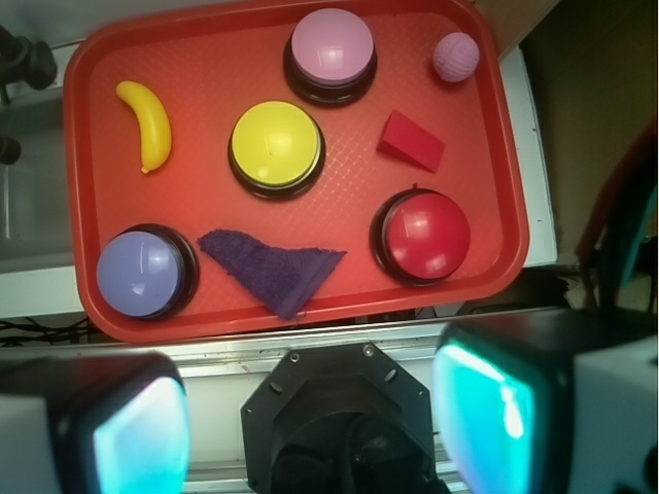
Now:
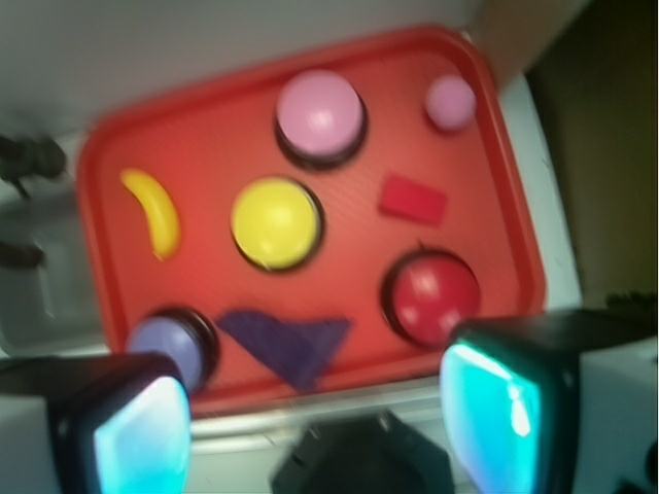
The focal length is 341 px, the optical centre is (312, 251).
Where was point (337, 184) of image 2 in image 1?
[339, 120]
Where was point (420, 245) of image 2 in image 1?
[416, 188]
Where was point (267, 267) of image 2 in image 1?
[261, 189]
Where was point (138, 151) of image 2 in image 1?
[138, 64]
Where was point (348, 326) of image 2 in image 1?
[339, 258]
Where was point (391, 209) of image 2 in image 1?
[392, 147]
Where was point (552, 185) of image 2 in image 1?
[538, 151]
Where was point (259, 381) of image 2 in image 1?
[240, 308]
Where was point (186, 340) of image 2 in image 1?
[165, 258]
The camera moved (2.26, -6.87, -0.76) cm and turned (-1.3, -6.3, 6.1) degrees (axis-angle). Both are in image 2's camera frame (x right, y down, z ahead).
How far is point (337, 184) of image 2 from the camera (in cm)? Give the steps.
Same point in image 1: (339, 120)
Lens distortion: small
Corrected for the turn = (339, 120) rotated by (1.3, 6.3, -6.1) degrees = (363, 105)
Shift in y = 105 − 184 = -79 px
Pixels from centre = 105 − 251 = -146 px
Depth = (focal length × move down − pixels from centre × move ahead) ÷ shift = (341 × (-6.87) − (-146) × (-0.76)) ÷ (-79) = (-2342.67 − 110.96) ÷ (-79) = -2453.63 ÷ (-79) = 31.1 cm
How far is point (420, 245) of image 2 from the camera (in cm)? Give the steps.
Same point in image 1: (416, 188)
Lens distortion: small
Corrected for the turn = (416, 188) rotated by (1.3, 6.3, -6.1) degrees = (451, 164)
Shift in y = 164 − 245 = -81 px
Pixels from centre = 164 − 251 = -87 px
Depth = (focal length × move down − pixels from centre × move ahead) ÷ shift = (341 × (-6.87) − (-87) × (-0.76)) ÷ (-81) = (-2342.67 − 66.12) ÷ (-81) = -2408.79 ÷ (-81) = 29.7 cm
